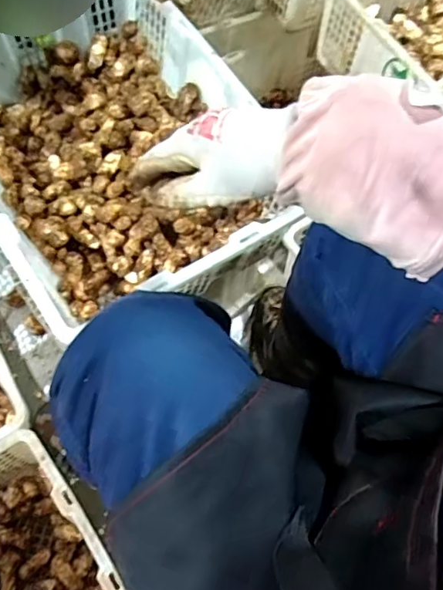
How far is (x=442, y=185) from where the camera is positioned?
323 millimetres

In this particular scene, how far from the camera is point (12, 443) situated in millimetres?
665

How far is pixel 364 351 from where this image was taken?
45.4 cm

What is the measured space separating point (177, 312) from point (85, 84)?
0.531 meters

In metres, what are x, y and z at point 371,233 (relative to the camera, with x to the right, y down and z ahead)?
(0.102, -0.042, 0.351)

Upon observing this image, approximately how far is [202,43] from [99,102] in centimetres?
17.8

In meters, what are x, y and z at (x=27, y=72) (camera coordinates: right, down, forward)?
(-0.293, -0.335, 0.739)

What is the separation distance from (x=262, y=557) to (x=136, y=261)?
1.416ft

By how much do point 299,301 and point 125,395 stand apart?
269 millimetres

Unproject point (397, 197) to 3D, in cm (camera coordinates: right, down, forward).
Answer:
(11.1, -6.2, 33.0)

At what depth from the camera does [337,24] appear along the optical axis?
2.996 ft

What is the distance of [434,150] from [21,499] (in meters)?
0.738

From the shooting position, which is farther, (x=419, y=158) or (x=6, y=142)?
(x=6, y=142)

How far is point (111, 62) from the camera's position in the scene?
0.765m

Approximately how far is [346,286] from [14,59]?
1.971 ft

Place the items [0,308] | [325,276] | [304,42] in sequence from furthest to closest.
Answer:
[304,42]
[0,308]
[325,276]

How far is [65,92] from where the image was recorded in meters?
0.760

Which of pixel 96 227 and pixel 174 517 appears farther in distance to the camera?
pixel 96 227

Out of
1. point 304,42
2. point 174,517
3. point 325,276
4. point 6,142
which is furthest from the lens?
point 304,42

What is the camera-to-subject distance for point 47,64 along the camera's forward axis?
0.745 metres

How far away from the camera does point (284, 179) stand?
1.181ft

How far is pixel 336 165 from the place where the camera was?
13.09 inches

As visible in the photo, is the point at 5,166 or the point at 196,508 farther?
the point at 5,166
